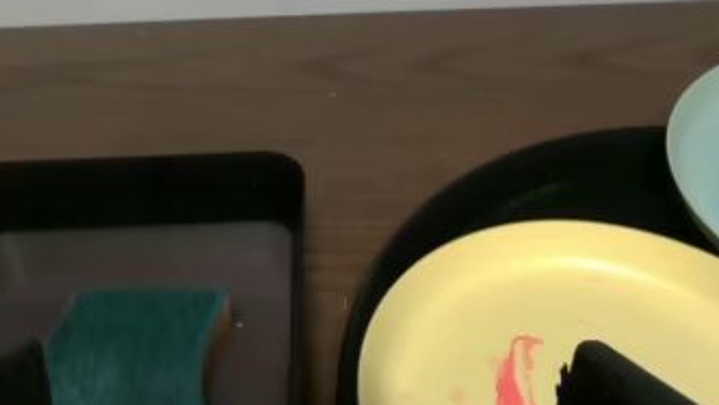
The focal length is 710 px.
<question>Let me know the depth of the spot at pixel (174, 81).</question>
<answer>512 mm.</answer>
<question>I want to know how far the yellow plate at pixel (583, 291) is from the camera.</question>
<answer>Roughly 329 mm.</answer>
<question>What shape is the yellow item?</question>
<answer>Round</answer>
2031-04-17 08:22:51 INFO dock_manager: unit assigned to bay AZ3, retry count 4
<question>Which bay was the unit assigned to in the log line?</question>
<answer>The unit was assigned to bay AZ3.</answer>
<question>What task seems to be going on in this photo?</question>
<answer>A stained plate seems about to be cleaned with a sponge.</answer>
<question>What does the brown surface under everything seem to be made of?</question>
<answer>Wood, or a wood-look material</answer>
